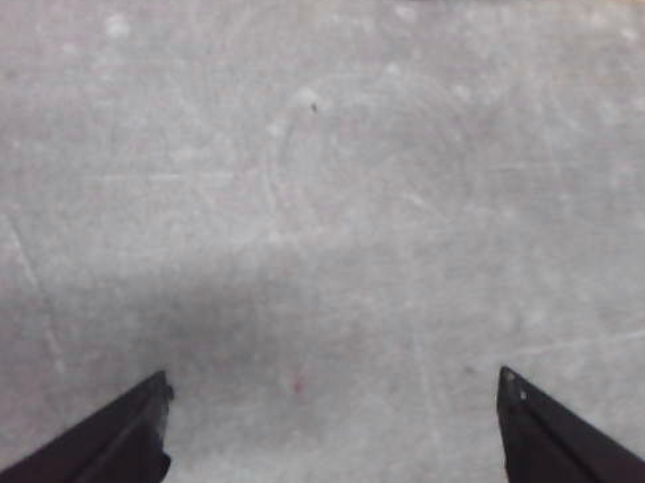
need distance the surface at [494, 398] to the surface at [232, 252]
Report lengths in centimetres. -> 11.8 centimetres
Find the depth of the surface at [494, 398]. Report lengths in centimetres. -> 23.8 centimetres
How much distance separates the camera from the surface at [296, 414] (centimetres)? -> 21.5 centimetres
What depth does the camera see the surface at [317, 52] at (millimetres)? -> 261 millimetres
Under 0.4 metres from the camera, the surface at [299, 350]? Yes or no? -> Yes
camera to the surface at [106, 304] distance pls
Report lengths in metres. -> 0.207 metres
